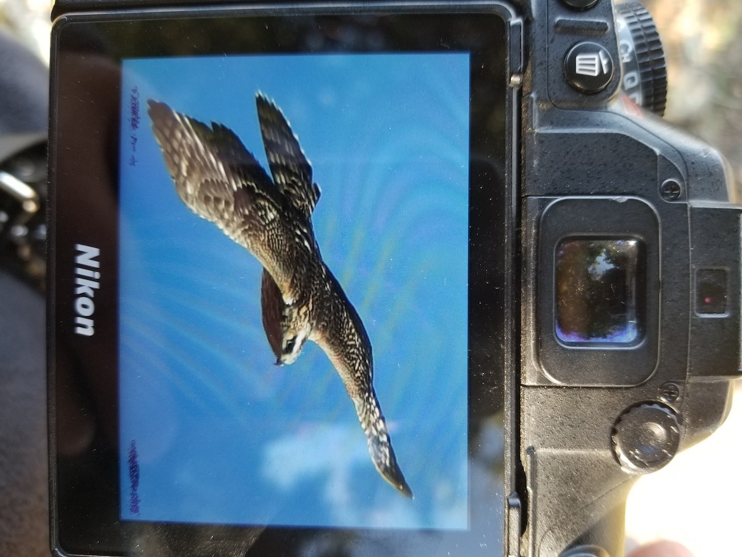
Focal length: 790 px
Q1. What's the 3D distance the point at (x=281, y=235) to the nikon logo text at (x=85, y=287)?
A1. 3.0 cm

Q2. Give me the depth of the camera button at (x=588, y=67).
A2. 10.5 cm

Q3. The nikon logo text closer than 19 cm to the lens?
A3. yep

